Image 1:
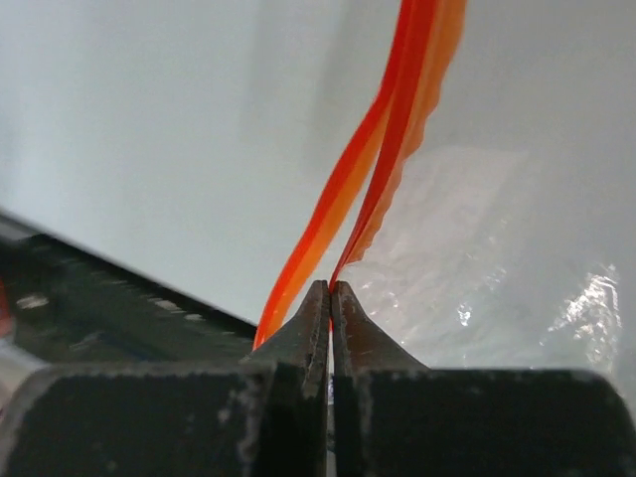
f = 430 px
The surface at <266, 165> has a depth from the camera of 29.8 centimetres.
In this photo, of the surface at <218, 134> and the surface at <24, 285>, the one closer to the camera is the surface at <218, 134>.
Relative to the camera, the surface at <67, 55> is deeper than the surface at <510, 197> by 6.1 centimetres.
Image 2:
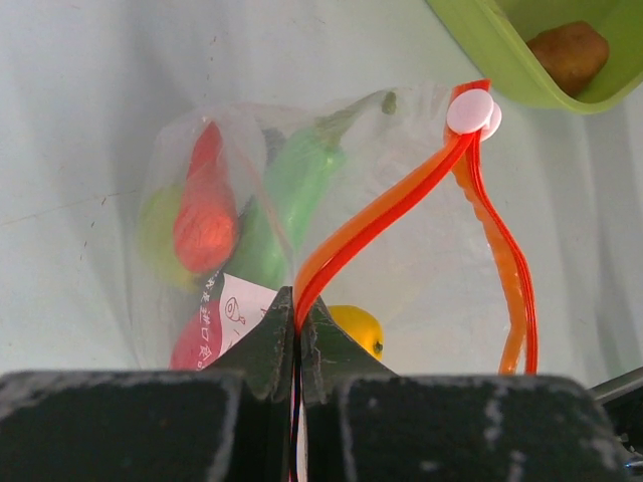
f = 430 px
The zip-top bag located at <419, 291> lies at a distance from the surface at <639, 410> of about 31.2 centimetres.
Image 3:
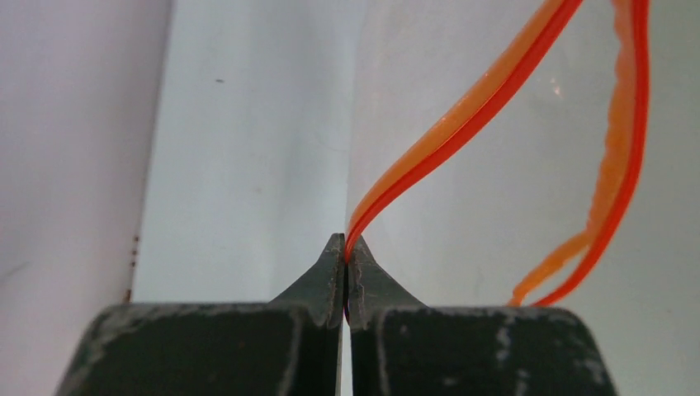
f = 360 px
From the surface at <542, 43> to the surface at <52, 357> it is 71.2 centimetres.
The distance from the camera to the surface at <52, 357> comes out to 45.8 centimetres.
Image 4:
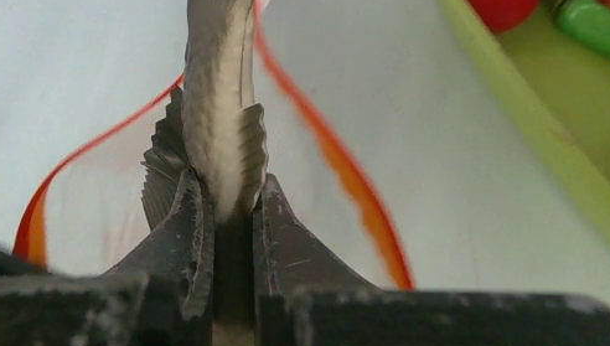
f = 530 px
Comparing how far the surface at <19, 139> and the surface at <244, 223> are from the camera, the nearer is the surface at <244, 223>.
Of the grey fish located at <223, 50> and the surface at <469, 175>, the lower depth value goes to the grey fish located at <223, 50>.
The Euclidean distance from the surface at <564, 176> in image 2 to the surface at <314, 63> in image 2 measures 29.6 centimetres.
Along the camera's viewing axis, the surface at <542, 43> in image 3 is 38.7 centimetres out.
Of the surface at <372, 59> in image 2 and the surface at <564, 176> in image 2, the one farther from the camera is the surface at <564, 176> in image 2.
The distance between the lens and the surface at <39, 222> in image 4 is 42.1 centimetres.
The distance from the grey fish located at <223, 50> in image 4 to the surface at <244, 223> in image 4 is 3.7 centimetres.
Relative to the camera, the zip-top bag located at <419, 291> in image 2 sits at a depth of 42.0 centimetres.
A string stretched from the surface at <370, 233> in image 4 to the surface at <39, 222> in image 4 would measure 26.6 centimetres.
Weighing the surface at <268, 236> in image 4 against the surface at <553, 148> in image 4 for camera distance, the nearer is the surface at <268, 236> in image 4.
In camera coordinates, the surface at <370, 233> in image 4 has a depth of 38.7 centimetres.
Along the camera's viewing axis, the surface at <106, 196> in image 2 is 32.4 centimetres out.
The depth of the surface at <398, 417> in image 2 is 3.2 centimetres.
